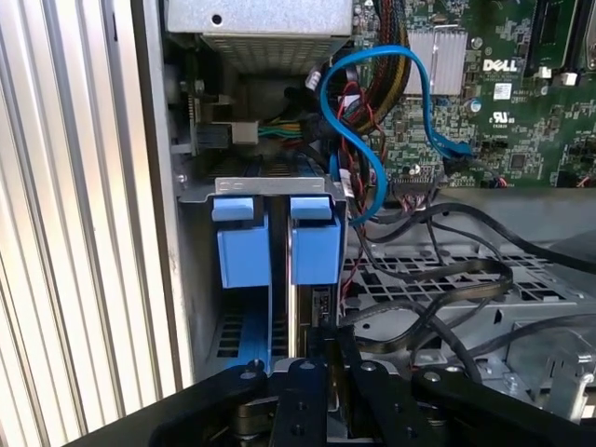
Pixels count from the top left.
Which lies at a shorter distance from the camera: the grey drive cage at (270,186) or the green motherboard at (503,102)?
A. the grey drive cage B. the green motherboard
A.
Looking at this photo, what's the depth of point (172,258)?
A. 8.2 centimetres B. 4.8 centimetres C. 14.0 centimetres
C.
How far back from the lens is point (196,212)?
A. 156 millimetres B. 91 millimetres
A.
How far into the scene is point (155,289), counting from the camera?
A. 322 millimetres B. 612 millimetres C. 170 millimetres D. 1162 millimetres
A.
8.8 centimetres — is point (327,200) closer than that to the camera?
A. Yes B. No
B.
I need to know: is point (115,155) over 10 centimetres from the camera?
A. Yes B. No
A.
